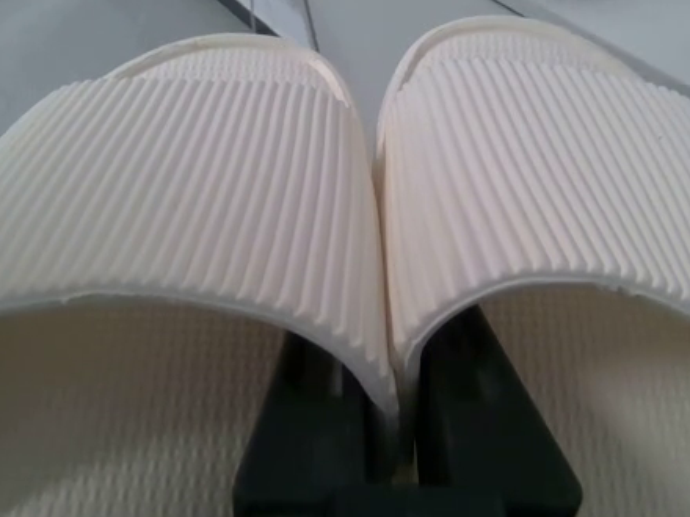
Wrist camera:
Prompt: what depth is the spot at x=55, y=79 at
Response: 63.4 inches

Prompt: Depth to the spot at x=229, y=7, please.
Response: 61.7 inches

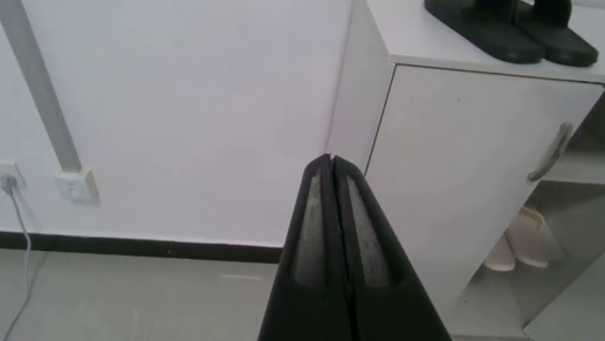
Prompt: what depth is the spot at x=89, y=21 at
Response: 28.0 inches

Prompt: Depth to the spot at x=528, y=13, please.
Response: 22.9 inches

